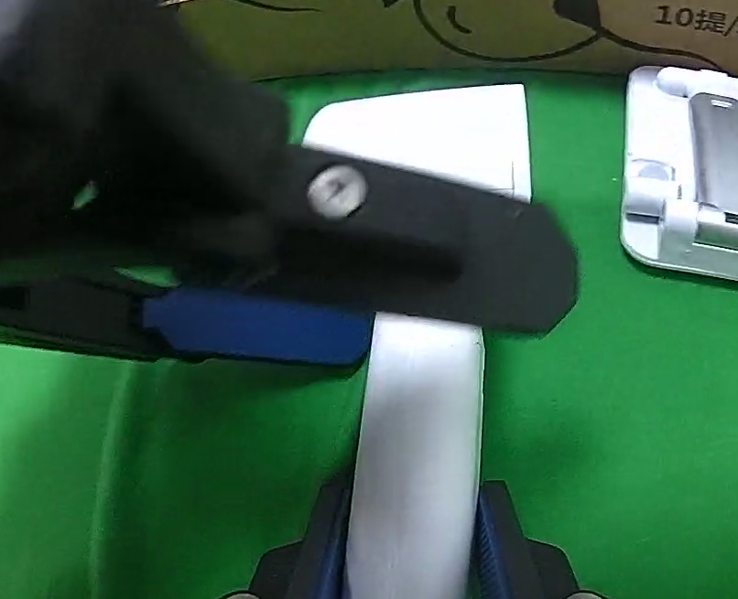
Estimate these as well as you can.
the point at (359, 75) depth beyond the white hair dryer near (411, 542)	12.5 cm
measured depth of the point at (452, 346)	11.5 cm
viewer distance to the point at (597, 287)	14.8 cm
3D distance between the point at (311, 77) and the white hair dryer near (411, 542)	19.8 cm
